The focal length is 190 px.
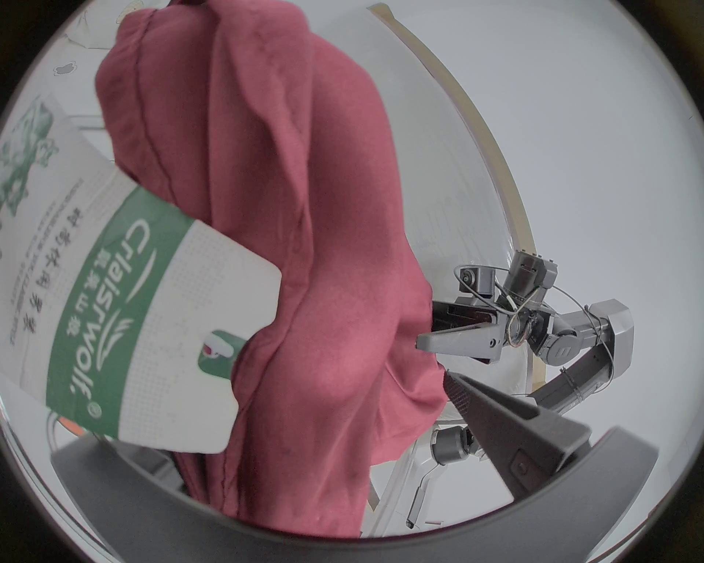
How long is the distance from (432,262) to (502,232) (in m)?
0.152

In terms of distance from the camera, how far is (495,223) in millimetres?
305

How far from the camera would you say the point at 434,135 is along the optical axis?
328 mm

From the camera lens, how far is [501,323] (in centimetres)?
13.2

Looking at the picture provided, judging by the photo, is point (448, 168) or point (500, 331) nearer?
point (500, 331)

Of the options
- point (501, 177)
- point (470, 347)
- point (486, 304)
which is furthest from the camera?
point (501, 177)

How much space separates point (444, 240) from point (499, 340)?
10.59 inches

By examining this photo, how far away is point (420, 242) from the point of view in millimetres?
373

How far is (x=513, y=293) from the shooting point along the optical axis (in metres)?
0.190

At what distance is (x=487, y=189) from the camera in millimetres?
302

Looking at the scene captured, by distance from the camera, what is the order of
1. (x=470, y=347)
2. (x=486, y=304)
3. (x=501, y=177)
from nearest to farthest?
(x=470, y=347) → (x=486, y=304) → (x=501, y=177)

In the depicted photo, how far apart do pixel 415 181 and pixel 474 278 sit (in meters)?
0.274

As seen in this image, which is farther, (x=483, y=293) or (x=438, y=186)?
(x=438, y=186)

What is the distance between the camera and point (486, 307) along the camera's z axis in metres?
0.161

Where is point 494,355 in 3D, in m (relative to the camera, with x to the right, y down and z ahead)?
(0.114, 0.058, 0.125)

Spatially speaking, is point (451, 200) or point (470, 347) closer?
point (470, 347)

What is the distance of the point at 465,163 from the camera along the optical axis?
1.022 ft

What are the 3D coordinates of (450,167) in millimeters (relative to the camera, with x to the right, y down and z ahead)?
(201, -235, 326)

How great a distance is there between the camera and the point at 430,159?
341 millimetres

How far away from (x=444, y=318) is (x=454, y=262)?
0.197 metres

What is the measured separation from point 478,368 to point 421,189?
1.376 feet

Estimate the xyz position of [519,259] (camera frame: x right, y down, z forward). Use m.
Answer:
(0.204, -0.028, 0.186)

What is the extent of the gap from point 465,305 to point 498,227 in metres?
0.247
